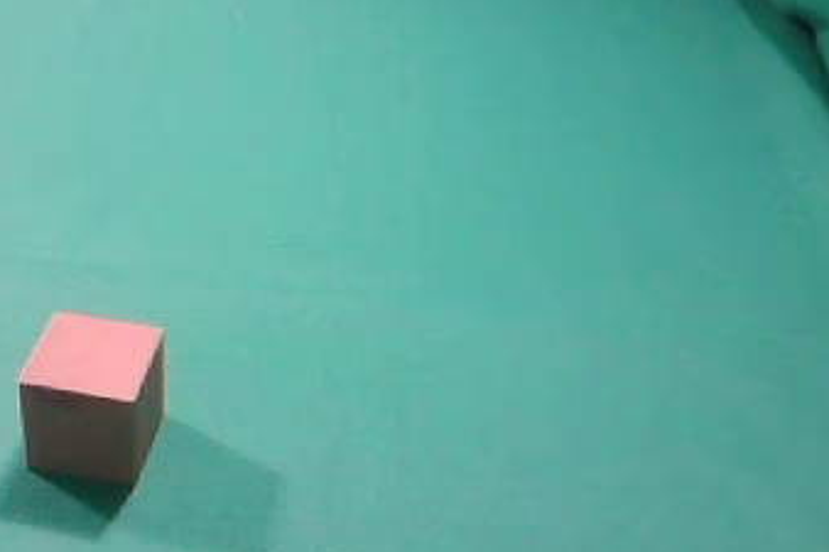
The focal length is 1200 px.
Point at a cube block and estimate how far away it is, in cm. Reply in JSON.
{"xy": [94, 379], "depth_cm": 30.6}
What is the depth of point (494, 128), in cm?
48.0
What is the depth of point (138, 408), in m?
0.305
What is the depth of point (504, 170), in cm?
45.5
